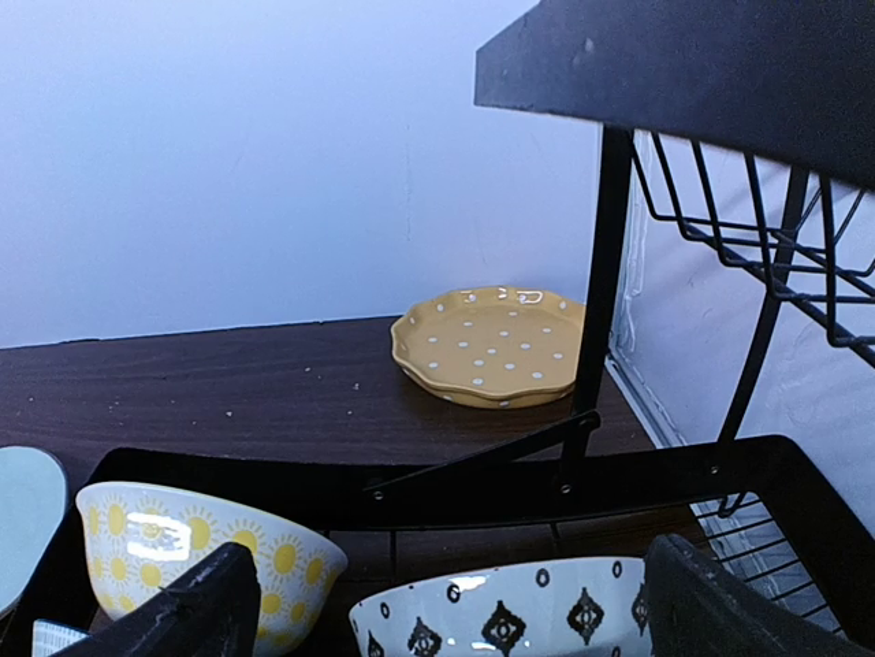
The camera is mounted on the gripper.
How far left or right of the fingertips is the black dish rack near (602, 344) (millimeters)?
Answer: Right 64 millimeters.
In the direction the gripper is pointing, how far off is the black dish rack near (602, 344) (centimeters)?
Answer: Around 10.4 centimeters.
